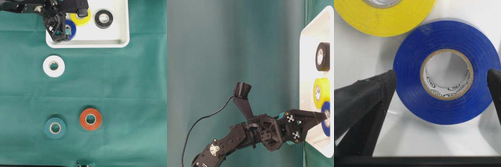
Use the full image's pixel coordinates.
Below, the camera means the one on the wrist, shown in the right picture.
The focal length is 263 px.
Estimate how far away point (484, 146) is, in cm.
19.7
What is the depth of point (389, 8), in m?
0.168
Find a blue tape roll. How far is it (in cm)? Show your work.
Location: (409, 73)
Opposite edges: (431, 122), (459, 21)
Size in the image = √((459 - 431)² + (122 - 21)²) = 105 px
Actual size ≈ 7.3 cm
Depth = focal length × actual size / size in the image = 263 × 7.3 / 105 = 18.3 cm
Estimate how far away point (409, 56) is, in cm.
17.6
